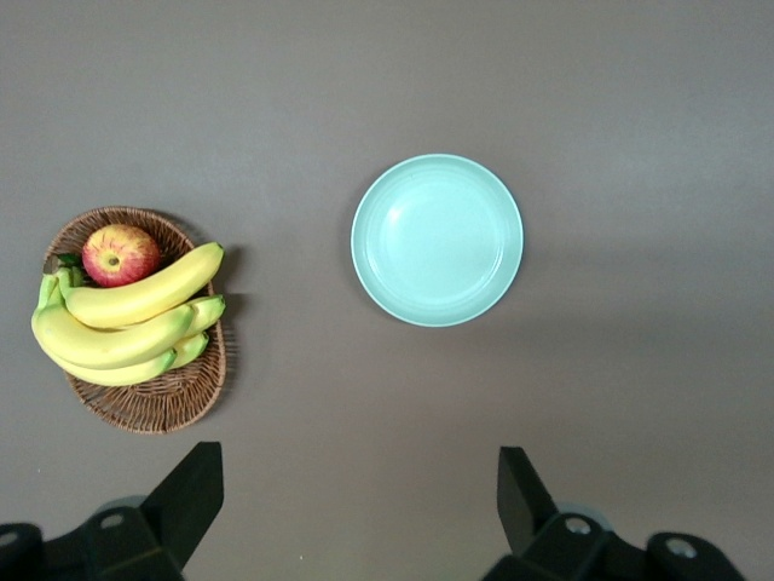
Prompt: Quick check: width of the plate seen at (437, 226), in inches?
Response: Looks like 7.8 inches.

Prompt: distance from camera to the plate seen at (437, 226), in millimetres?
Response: 556 millimetres.

